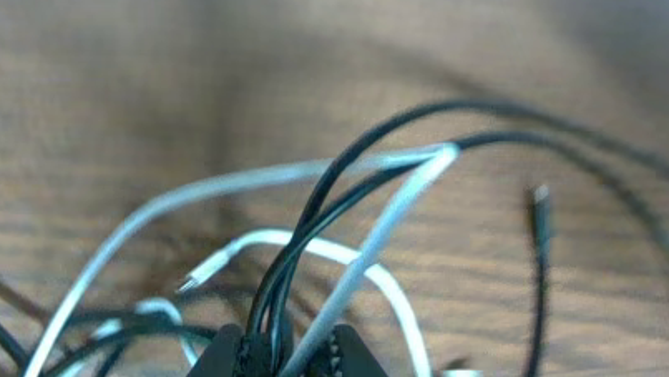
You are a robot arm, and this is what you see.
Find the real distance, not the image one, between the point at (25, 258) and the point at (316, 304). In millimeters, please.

122 millimeters

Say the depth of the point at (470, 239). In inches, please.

10.4 inches

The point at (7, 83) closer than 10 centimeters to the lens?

nope

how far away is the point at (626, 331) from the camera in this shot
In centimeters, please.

27.7 centimeters

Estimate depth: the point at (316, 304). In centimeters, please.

23.7 centimeters

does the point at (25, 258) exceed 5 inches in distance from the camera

yep

